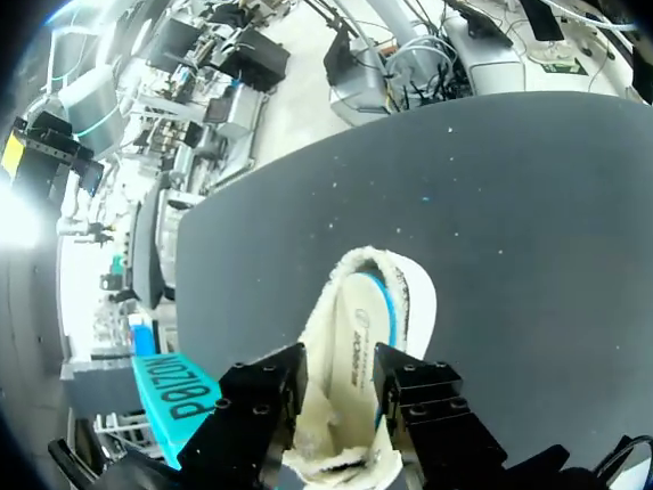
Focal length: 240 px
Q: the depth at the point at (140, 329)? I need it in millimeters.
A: 987 mm
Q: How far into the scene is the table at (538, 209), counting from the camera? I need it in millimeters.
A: 121 mm
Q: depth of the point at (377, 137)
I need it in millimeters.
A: 216 mm
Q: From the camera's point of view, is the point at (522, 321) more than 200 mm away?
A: no
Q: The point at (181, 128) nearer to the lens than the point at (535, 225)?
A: no
